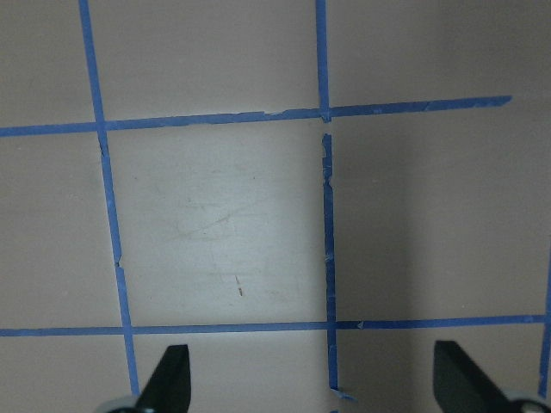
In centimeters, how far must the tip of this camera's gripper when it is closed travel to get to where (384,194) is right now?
29.3

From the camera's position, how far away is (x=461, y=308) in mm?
446

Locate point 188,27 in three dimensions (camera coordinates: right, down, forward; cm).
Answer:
(-9.0, -18.2, 40.3)

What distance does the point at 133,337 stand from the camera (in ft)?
1.562

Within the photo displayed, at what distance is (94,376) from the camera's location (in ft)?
1.606

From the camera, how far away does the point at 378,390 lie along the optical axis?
47.2 cm

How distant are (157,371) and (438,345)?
9.6 centimetres

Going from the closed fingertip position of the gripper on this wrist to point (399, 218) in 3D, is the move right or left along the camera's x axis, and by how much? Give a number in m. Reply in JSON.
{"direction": "right", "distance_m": 0.119}

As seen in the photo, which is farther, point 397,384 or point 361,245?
point 397,384

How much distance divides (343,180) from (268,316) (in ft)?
0.585

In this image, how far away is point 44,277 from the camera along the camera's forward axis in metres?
0.467

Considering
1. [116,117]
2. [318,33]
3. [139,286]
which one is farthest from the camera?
[139,286]

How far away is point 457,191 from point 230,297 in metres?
0.274

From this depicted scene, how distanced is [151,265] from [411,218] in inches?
11.62

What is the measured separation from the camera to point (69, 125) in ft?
1.409

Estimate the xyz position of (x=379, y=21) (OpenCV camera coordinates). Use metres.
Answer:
(0.100, -0.184, 0.391)

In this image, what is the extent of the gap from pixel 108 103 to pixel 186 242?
0.557 feet

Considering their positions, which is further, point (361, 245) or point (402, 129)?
point (361, 245)

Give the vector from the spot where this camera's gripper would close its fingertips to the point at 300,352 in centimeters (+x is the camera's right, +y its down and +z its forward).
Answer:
(1.4, 11.2, 30.7)

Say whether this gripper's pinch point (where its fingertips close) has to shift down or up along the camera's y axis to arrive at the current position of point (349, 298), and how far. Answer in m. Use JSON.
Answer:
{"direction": "down", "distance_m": 0.045}

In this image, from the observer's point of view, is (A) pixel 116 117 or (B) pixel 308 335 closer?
(A) pixel 116 117

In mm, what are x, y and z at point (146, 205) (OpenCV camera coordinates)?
(-145, -3, 442)

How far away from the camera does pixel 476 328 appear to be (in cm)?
45.0

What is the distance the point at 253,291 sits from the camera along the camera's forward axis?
456 mm

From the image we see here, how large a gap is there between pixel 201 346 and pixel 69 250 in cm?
18.8

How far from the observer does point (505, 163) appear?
0.412 meters

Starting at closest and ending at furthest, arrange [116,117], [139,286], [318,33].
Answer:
[318,33] < [116,117] < [139,286]
